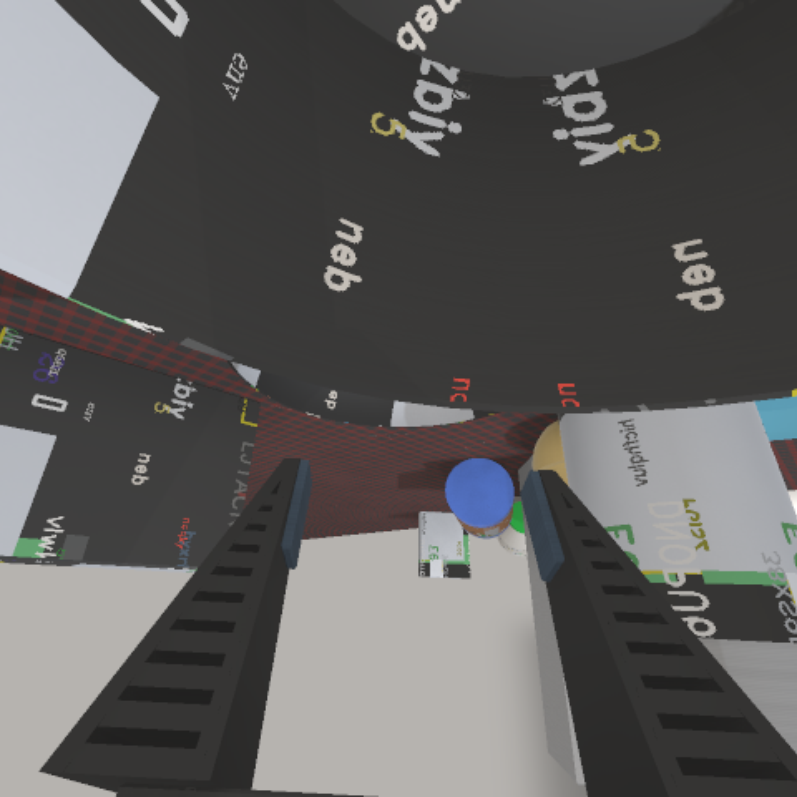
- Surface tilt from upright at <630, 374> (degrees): 12 deg
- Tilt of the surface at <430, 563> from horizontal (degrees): 90 deg
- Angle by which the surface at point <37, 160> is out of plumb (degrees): 12 deg
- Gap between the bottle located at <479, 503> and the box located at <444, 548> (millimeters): 130 millimeters
